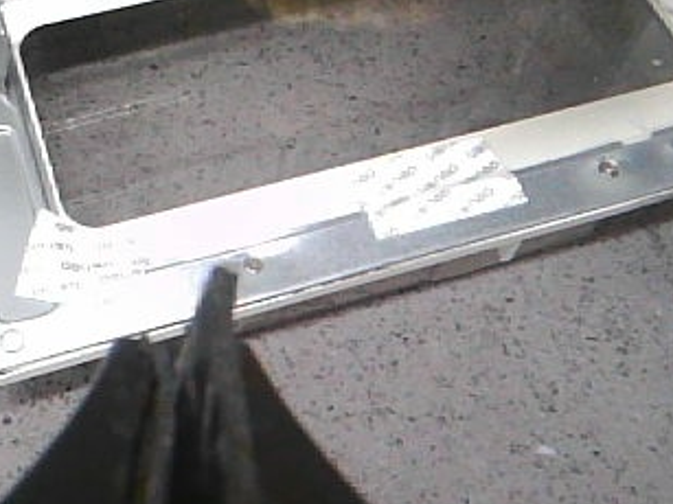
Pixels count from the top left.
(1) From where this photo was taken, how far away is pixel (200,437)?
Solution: 10.6cm.
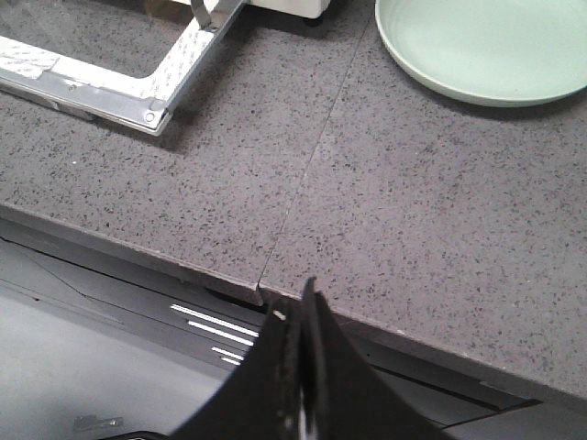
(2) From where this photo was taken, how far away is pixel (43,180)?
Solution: 35.4cm.
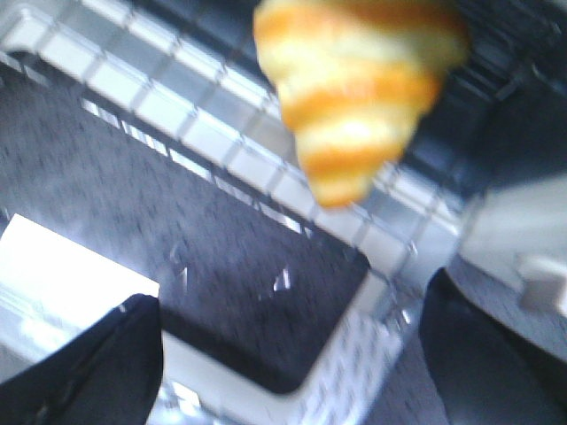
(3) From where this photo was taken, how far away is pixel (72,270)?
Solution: 22.8cm.
